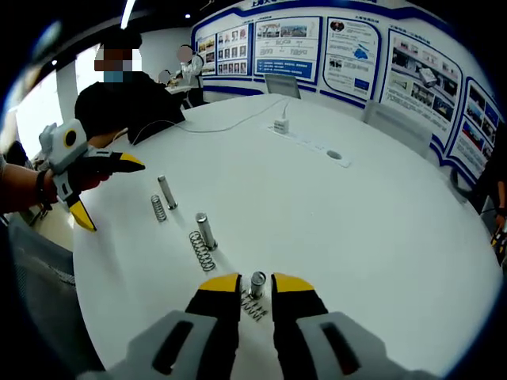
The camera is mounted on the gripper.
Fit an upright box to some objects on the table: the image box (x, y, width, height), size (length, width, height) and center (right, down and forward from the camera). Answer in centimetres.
silver metal pin: [249, 272, 17, 27]; [1.1, 1.1, 5.8]; [0.2, 8.9, 13.3] cm
silver metal pin: [196, 213, 22, 38]; [1.2, 1.0, 5.7]; [-5.0, 5.0, 17.5] cm

